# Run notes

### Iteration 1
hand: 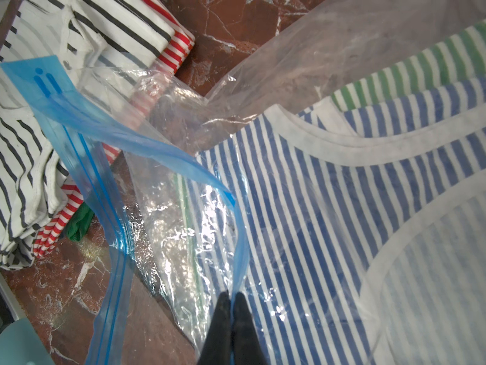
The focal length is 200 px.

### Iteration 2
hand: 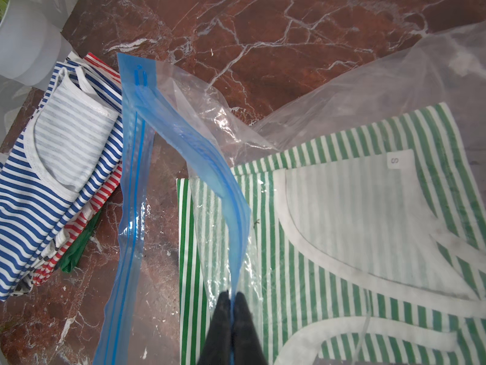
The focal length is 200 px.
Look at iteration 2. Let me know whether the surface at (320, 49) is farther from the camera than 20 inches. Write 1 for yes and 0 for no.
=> 0
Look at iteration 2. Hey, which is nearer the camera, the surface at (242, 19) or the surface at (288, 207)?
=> The surface at (288, 207).
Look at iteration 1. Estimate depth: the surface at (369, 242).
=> 6.5 inches.
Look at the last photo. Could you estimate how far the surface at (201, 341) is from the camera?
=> 8.6 inches.
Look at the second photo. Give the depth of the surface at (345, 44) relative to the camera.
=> 9.8 inches.
